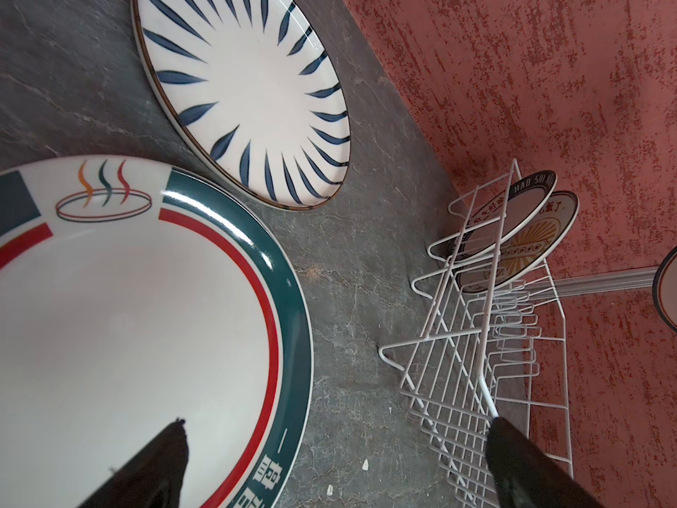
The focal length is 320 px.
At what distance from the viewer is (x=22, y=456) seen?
0.120 meters

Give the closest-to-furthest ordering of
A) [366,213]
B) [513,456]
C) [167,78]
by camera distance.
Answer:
[513,456] < [167,78] < [366,213]

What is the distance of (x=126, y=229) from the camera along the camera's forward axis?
162mm

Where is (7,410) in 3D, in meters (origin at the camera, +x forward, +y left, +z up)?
(0.119, 0.124, -0.055)

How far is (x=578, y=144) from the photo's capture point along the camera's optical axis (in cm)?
53.8

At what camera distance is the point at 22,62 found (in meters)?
0.154

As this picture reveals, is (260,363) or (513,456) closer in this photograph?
(513,456)

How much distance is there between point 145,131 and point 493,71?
0.484m

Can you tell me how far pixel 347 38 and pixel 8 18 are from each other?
343mm

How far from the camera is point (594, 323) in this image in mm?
796

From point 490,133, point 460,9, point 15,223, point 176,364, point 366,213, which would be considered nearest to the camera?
point 15,223

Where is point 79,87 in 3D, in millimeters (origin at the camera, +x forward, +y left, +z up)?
(170, 138, 82)

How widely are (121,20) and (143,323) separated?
0.566 ft

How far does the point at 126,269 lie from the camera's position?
15.9cm

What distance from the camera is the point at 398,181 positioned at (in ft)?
1.465

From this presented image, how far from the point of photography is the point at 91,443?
13.5cm

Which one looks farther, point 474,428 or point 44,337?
point 474,428

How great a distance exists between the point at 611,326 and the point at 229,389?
3.054ft

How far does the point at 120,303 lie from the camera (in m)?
0.155

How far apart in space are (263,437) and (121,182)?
0.155 meters

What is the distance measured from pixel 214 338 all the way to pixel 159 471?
0.112 metres

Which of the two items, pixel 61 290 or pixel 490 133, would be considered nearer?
pixel 61 290

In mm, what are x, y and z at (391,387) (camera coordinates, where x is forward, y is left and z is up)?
(341, -56, -134)
